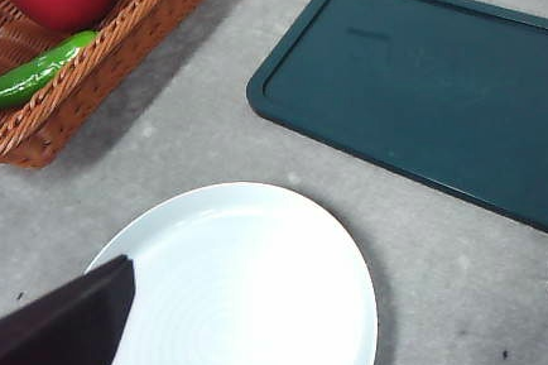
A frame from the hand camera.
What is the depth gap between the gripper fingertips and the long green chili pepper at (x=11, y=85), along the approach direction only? 301 millimetres.
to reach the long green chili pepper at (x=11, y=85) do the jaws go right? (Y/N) N.
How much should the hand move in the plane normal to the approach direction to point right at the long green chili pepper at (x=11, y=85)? 243 millimetres to the left, 45 millimetres down.
